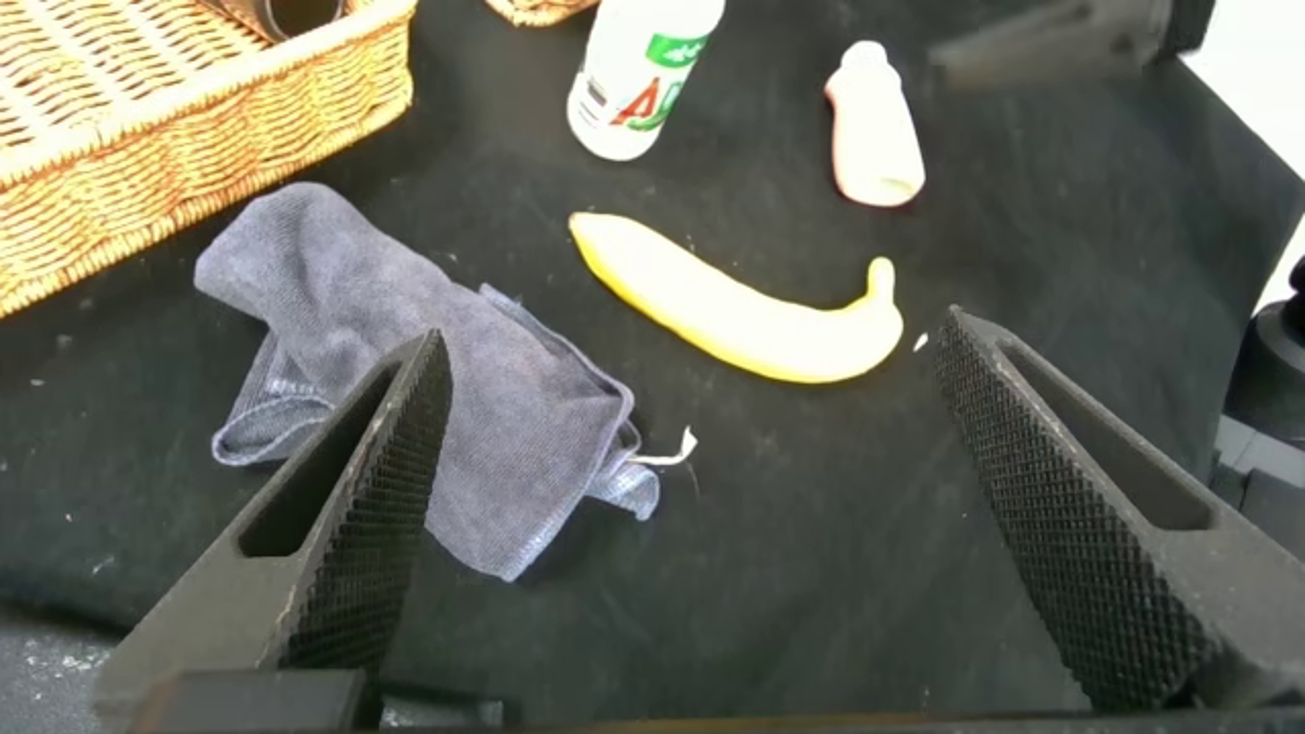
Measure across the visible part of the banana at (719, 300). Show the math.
True size ≈ 15.6 cm
Edges: (607, 283), (901, 329)
Size in the image = √((901 − 607)² + (329 − 283)²) = 298 px
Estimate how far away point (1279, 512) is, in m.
0.461
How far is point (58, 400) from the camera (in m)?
0.237
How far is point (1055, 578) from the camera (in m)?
0.088
